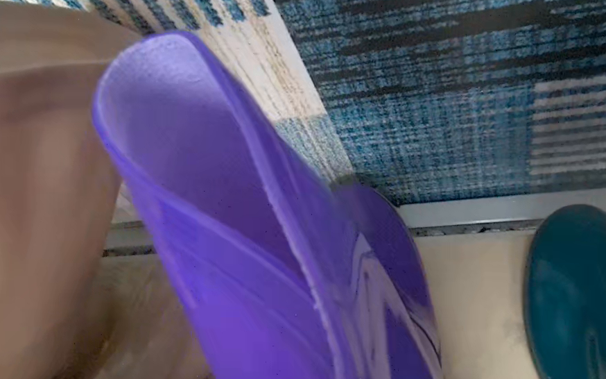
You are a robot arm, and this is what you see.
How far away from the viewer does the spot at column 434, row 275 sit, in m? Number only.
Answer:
0.361
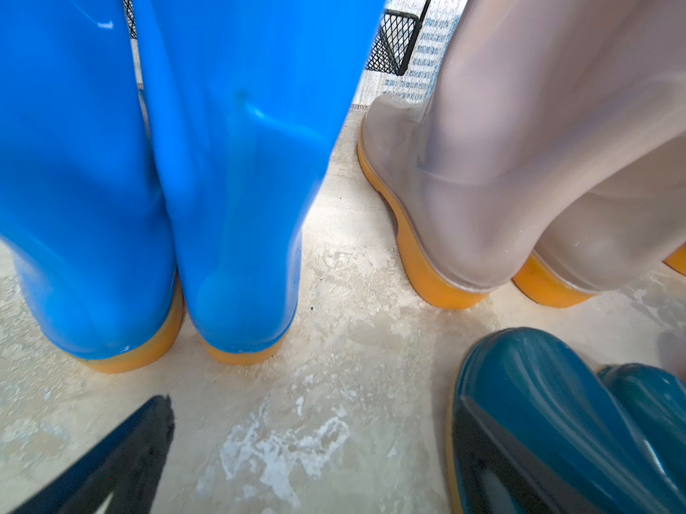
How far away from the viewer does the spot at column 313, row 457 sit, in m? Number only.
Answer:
0.150
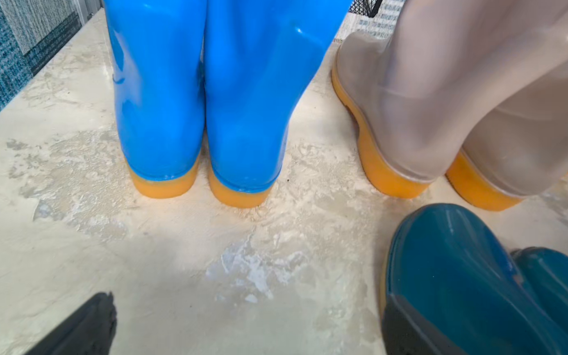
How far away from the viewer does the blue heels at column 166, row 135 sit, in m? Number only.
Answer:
0.170
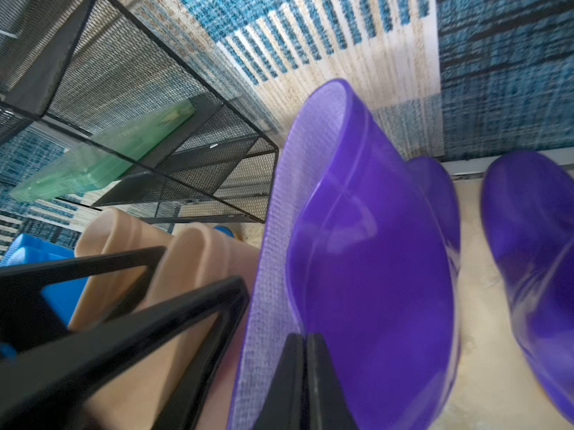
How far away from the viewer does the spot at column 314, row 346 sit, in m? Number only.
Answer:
0.084
